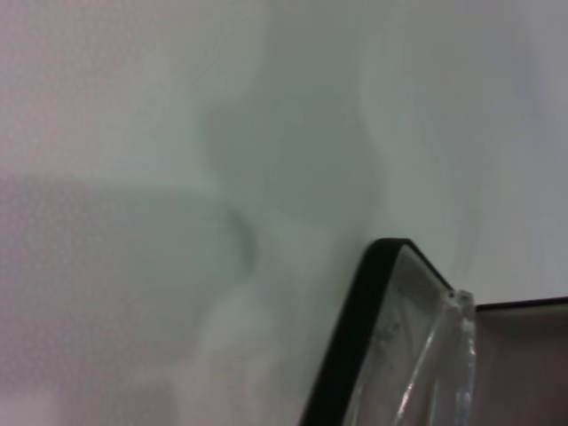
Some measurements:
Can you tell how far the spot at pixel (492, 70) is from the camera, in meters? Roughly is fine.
~0.29 m
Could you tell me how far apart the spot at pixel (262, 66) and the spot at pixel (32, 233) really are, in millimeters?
~82 mm
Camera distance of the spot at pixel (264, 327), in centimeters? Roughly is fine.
~17 cm
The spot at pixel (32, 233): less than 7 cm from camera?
no
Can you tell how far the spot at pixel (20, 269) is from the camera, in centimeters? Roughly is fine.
~11 cm
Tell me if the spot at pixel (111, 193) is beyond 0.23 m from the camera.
no
